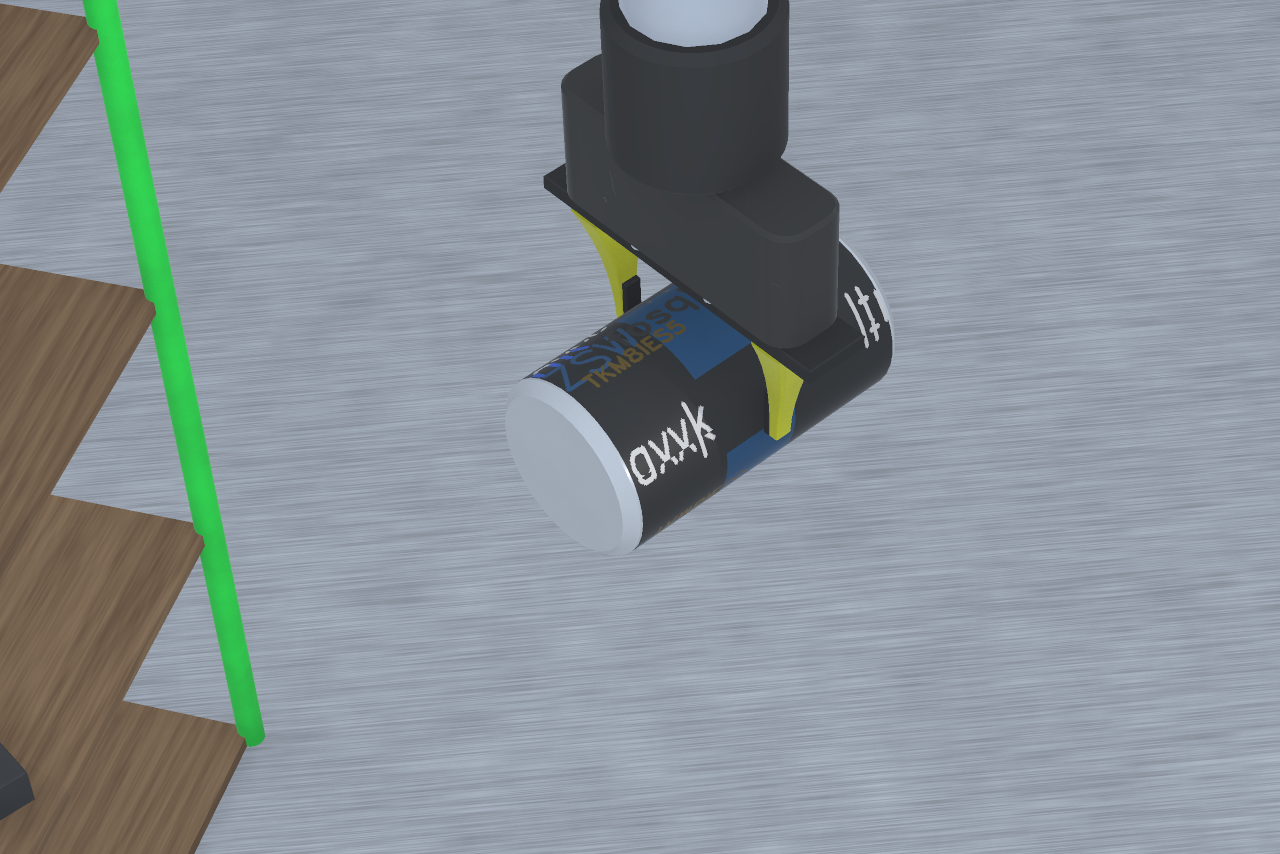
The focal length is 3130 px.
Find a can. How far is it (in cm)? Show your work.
Pixel: (670, 411)
Edges: (647, 299), (756, 464)
Span in pixels = √((756 - 647)² + (464 - 299)²) = 198 px
Actual span ≈ 6.5 cm
Distance = focal length × actual span / span in pixels = 3130 × 6.5 / 198 = 102.8 cm
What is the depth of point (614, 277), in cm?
103.7
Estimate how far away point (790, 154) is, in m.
2.44
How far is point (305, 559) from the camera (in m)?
2.16
